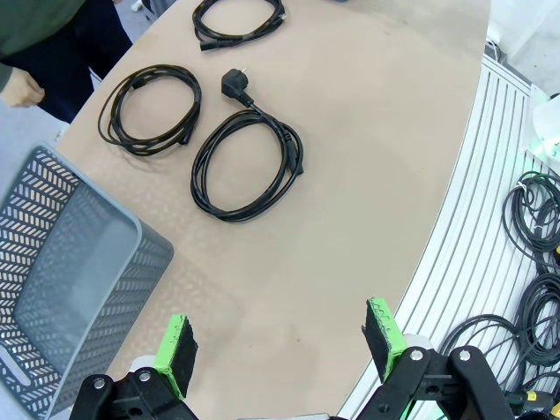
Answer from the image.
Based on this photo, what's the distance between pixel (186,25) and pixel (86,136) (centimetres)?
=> 27.0 cm.
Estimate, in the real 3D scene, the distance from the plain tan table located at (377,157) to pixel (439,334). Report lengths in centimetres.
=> 36.0 cm.
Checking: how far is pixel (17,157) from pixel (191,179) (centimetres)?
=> 170.6 cm.
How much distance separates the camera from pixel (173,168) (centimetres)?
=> 44.0 cm.
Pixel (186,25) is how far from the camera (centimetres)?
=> 50.6 cm.
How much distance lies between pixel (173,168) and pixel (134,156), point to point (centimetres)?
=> 7.1 cm.
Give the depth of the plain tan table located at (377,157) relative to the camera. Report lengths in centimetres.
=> 44.2 cm.
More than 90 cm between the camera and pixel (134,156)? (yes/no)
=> No.
